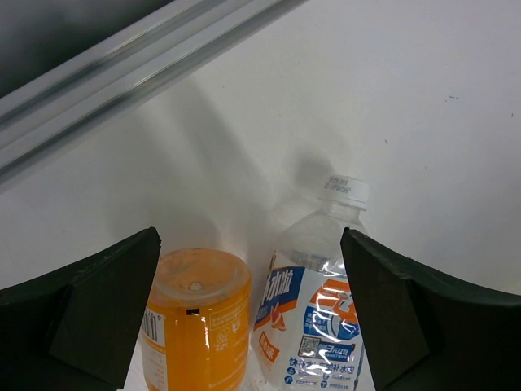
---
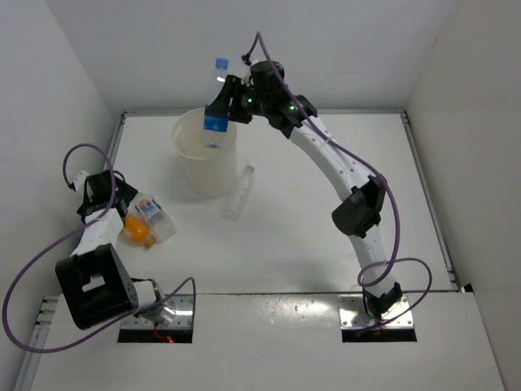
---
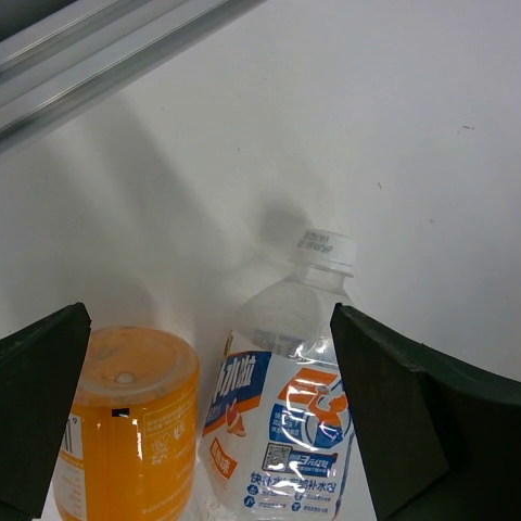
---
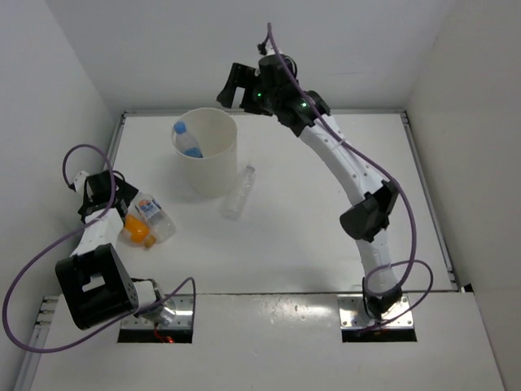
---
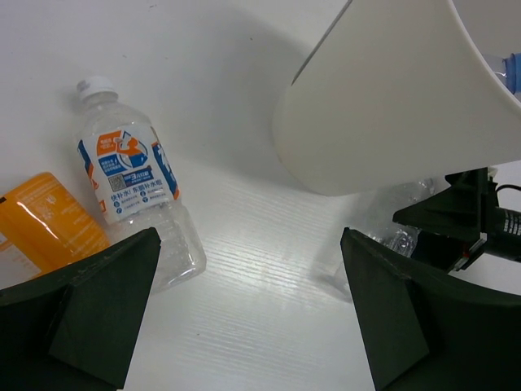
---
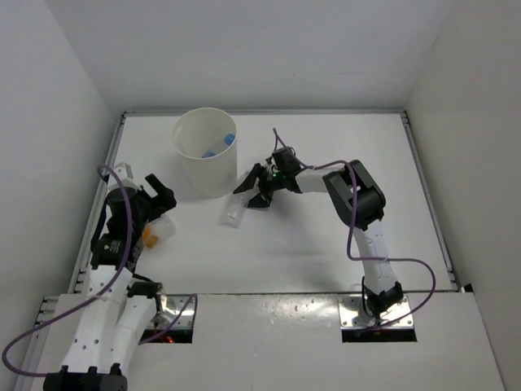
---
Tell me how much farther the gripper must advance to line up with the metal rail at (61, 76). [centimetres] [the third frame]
13.8 centimeters
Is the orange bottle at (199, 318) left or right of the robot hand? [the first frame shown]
left
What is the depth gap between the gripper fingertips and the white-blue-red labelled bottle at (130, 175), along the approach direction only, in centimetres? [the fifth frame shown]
9.3 centimeters
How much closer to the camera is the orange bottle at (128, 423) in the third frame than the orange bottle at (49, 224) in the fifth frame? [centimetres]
6.9 centimeters
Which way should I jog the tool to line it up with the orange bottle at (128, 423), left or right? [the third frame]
left
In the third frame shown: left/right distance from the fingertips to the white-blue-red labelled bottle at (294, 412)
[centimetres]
right 3.5 centimeters
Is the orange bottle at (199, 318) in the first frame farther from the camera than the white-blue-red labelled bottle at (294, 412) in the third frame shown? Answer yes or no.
no
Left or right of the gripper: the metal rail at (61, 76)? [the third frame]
left
